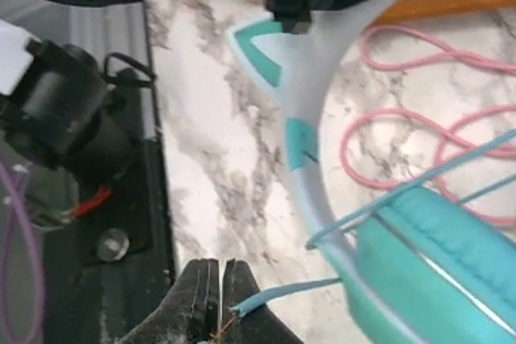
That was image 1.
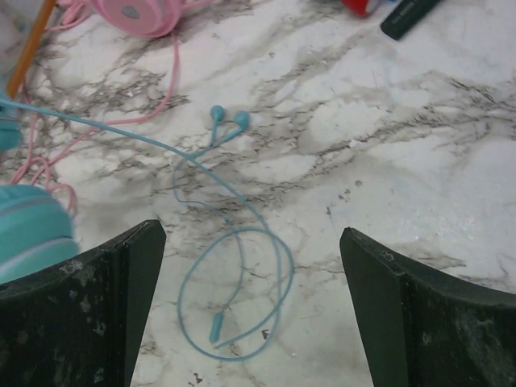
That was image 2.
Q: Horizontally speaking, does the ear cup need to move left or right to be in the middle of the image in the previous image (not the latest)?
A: left
